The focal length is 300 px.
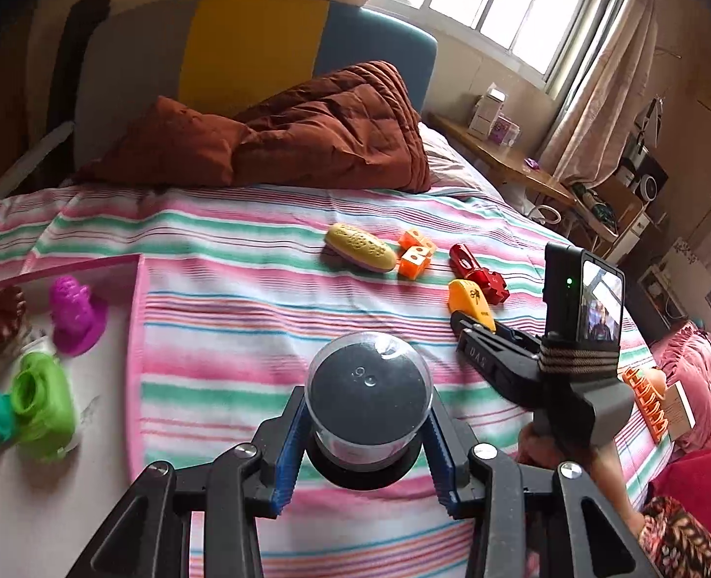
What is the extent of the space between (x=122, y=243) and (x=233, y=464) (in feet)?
0.909

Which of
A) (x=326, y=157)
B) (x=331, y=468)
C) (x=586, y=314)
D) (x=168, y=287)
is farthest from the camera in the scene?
(x=326, y=157)

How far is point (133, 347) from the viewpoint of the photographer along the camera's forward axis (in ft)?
0.466

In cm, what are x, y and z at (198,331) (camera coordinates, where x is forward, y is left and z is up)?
(19.5, 11.3, -2.9)

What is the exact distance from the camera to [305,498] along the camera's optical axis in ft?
0.459

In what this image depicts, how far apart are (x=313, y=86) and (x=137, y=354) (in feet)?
1.852

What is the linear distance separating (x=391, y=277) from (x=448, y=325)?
75 mm

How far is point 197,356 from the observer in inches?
7.13

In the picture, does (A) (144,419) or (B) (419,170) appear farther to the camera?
(B) (419,170)

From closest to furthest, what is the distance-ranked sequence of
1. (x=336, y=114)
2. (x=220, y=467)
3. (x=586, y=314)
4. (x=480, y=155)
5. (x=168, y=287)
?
(x=220, y=467), (x=586, y=314), (x=168, y=287), (x=336, y=114), (x=480, y=155)

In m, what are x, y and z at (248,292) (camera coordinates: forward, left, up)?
(0.231, 0.086, -0.002)

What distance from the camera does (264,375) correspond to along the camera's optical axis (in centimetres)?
18.9

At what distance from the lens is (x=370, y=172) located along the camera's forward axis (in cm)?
39.7

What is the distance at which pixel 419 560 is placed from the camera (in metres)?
0.123

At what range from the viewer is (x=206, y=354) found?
0.606 feet

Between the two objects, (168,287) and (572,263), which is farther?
(168,287)

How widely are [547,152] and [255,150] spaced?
158.8cm

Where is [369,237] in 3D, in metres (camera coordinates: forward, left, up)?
(0.293, -0.014, 0.051)

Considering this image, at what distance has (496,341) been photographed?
0.667 ft

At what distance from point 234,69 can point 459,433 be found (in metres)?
0.917

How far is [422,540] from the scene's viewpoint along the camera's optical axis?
0.438 ft

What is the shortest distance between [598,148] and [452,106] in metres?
0.886

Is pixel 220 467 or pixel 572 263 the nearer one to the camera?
pixel 220 467
